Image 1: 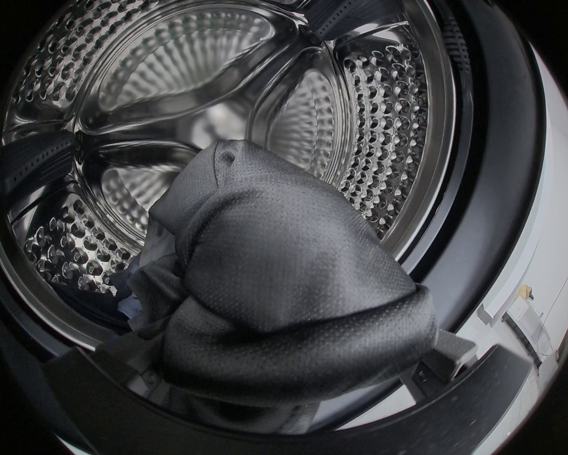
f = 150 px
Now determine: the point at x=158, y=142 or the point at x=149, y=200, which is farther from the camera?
the point at x=149, y=200
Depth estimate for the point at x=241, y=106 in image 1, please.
roughly 16.7 centimetres
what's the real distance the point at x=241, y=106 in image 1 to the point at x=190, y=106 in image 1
roughly 6.8 centimetres
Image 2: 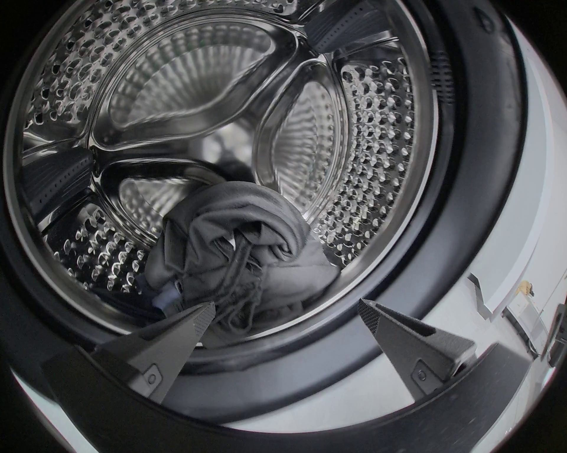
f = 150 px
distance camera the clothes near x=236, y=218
roughly 12.1 centimetres
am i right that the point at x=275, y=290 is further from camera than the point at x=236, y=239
yes
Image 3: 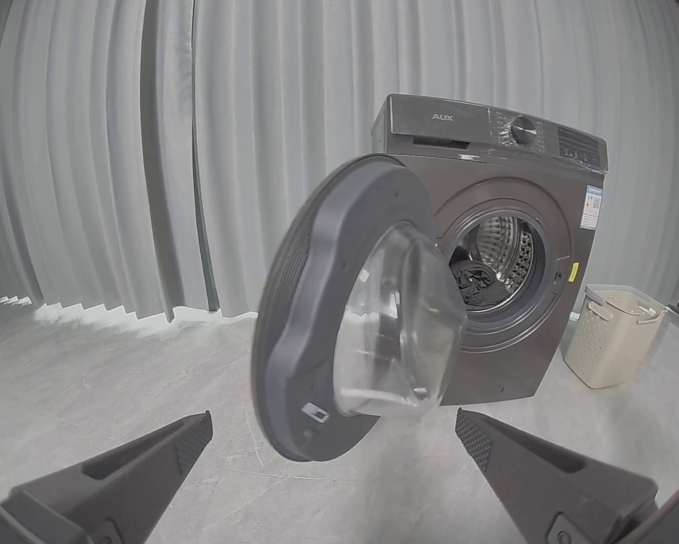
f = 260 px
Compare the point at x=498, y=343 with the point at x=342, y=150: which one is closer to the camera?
the point at x=498, y=343
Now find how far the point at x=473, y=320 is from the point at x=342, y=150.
roughly 78.8 centimetres
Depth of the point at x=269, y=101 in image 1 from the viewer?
roughly 18.0 centimetres
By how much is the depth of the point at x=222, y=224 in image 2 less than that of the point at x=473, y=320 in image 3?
53.1 centimetres
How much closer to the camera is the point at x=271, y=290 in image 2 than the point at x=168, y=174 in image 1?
3.4 centimetres
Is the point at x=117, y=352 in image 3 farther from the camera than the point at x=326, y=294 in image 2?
yes
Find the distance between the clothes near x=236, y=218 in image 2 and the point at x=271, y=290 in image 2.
roughly 8.6 centimetres
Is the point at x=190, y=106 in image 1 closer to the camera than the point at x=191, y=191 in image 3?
yes
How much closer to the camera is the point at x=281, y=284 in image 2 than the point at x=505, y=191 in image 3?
35.6 centimetres
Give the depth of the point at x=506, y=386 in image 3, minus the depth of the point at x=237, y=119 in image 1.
53.2 centimetres
